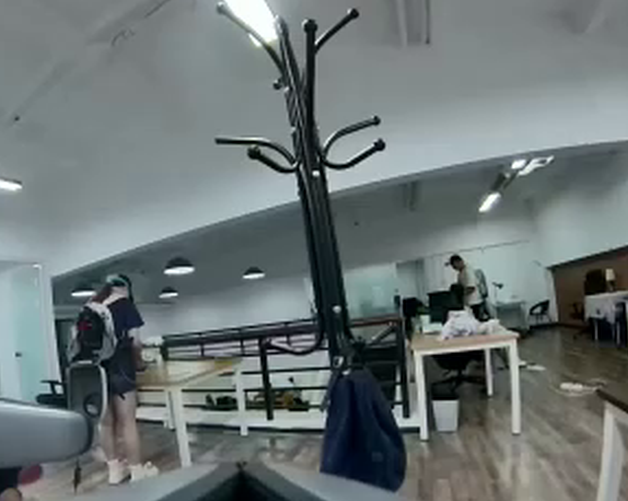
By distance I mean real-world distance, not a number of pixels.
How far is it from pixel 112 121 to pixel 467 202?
5197 millimetres

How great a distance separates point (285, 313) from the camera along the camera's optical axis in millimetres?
4342

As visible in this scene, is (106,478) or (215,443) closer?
(106,478)

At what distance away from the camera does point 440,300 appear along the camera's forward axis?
10.761 ft

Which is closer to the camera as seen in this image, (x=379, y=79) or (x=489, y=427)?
(x=489, y=427)

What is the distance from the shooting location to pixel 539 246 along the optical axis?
513.2cm

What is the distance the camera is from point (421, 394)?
2296mm

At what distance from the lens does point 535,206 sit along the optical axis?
517.3 centimetres

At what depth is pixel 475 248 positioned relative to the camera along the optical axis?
5.320 metres

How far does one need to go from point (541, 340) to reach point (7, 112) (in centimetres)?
775.9

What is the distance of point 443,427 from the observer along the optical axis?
2370mm

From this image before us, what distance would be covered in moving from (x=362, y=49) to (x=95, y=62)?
97.45 inches

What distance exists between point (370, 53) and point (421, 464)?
3398mm

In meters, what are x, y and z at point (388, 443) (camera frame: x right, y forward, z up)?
(0.113, 0.411, -0.259)

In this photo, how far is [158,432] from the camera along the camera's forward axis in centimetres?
277.7

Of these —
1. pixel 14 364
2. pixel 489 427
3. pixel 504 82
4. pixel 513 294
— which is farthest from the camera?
pixel 513 294

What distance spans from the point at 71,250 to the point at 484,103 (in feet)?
16.035

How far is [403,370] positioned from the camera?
2655 millimetres

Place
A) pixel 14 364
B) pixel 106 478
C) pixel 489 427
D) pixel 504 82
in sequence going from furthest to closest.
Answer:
pixel 14 364, pixel 504 82, pixel 489 427, pixel 106 478

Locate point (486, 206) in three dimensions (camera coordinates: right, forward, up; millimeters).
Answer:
(2761, 5237, 740)

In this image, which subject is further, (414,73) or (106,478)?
(414,73)

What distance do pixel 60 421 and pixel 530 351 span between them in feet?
17.919

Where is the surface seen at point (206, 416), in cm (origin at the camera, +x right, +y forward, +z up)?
(-108.0, 302.1, -174.1)
